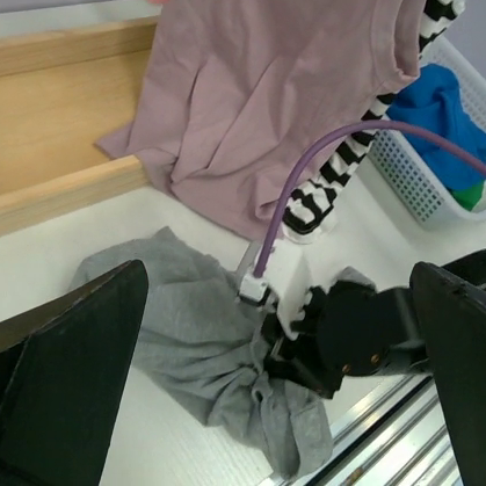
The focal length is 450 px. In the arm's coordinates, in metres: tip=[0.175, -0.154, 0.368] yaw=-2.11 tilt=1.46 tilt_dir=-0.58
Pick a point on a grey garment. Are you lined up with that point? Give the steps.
Grey garment: pixel (202, 349)
Going straight down, the gripper lands at: (167, 428)
Gap right in the picture ≈ 0.020 m
Gap up in the picture ≈ 0.069 m
Picture right, in the arm's axes = (cos(yaw), sin(yaw)) = (cos(-2.11), sin(-2.11)) = (-0.513, -0.858)
Picture up, in the arm's axes = (-sin(yaw), cos(yaw)) = (0.858, -0.513)
Move = gap right × picture right + gap up × picture up = 0.020 × (-0.513, -0.858) + 0.069 × (0.858, -0.513) = (0.049, -0.053) m
New position = tip + move = (0.175, -0.154) + (0.049, -0.053) = (0.224, -0.207) m
Length of the move = √(0.049² + (-0.053)²) = 0.072 m
Lined up (within 0.02 m)? 0.072 ≥ 0.02, so no
